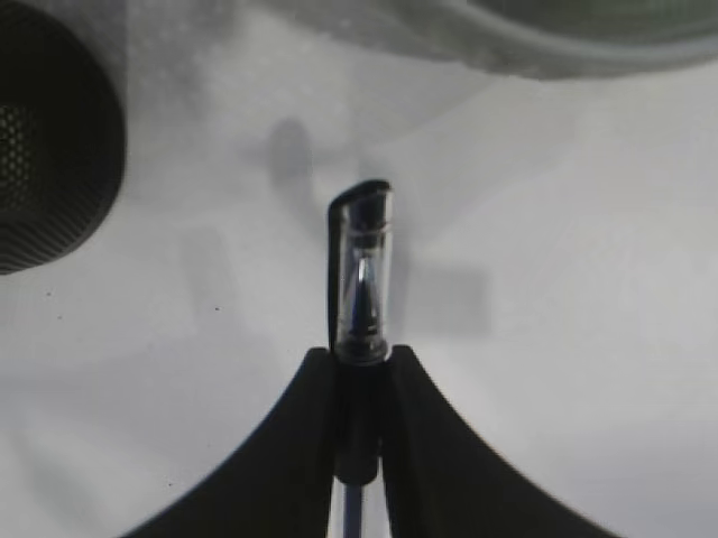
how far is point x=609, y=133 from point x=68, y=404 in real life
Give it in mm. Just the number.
181
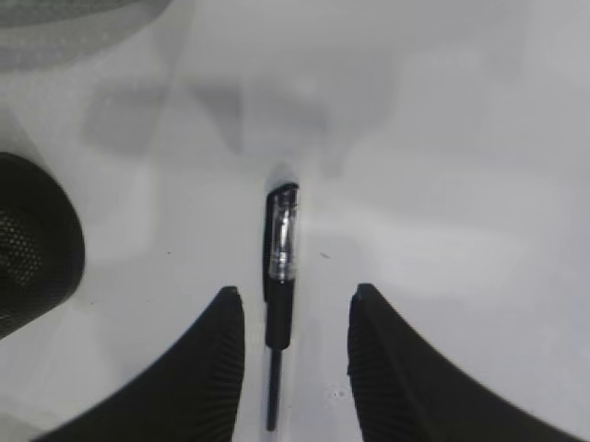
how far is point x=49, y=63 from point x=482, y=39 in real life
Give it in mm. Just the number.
165
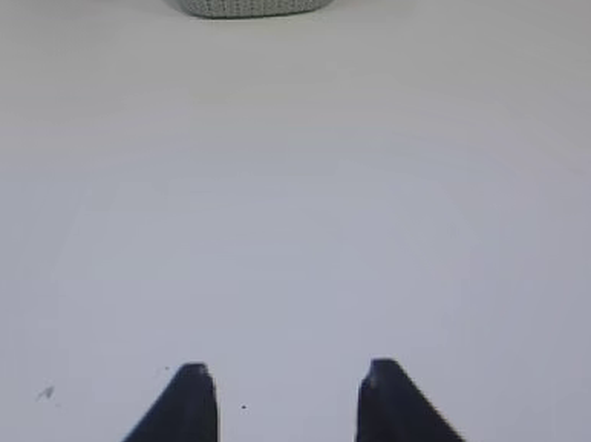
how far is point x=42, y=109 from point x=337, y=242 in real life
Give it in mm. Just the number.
216
